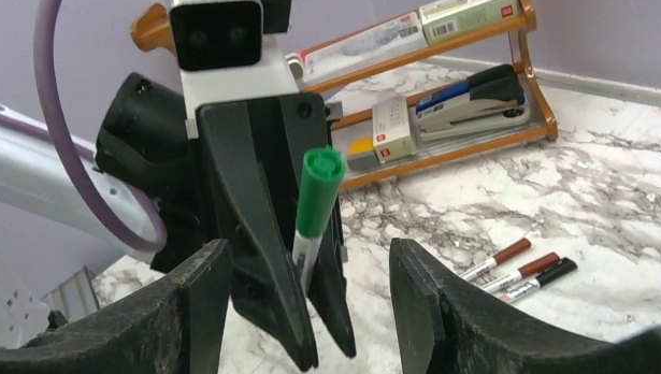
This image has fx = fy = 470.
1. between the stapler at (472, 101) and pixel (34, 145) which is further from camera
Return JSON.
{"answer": "stapler at (472, 101)"}
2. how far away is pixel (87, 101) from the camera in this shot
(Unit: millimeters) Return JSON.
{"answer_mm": 727}
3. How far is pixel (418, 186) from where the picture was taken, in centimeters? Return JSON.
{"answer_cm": 63.5}
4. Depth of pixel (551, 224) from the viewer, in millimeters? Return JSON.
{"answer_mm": 505}
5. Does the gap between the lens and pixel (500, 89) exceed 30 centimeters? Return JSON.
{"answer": true}
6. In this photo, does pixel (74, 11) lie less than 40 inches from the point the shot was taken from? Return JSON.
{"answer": true}
